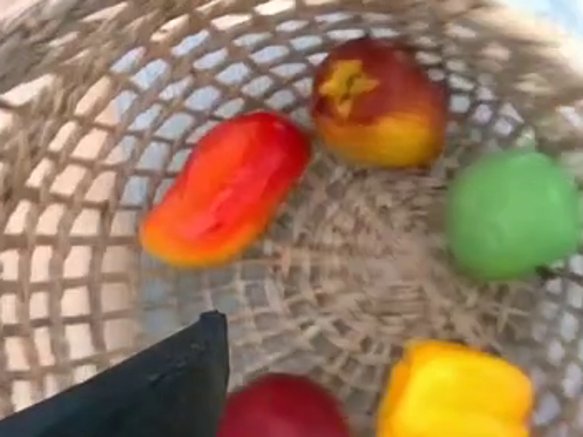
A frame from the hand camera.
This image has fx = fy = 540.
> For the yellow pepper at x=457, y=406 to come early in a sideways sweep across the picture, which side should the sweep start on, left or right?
right
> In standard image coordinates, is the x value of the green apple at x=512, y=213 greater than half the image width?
yes
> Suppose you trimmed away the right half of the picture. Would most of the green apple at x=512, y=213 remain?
no
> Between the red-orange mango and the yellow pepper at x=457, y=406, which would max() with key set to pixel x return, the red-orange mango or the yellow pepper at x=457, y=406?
the yellow pepper
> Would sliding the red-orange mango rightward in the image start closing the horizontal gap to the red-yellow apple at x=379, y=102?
yes
